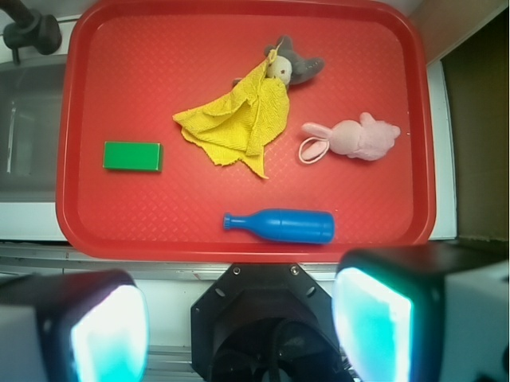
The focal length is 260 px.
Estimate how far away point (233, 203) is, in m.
0.281
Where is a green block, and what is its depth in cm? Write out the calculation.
Position in the image: (132, 155)
Opposite edges: (104, 155), (162, 157)
Apparent size = √((162 - 104)² + (157 - 155)²) = 58 px
True size ≈ 6.1 cm
Distance = focal length × true size / apparent size = 260 × 6.1 / 58 = 27.3 cm
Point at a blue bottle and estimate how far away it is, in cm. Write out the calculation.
Position in the image: (280, 226)
Opposite edges: (223, 221), (334, 229)
Apparent size = √((334 - 223)² + (229 - 221)²) = 111 px
True size ≈ 11.0 cm
Distance = focal length × true size / apparent size = 260 × 11.0 / 111 = 25.8 cm
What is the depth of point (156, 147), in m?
0.270
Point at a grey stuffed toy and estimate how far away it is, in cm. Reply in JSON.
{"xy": [296, 67], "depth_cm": 25.8}
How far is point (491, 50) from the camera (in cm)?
23.0
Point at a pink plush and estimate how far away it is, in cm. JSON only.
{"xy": [355, 137], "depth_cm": 25.8}
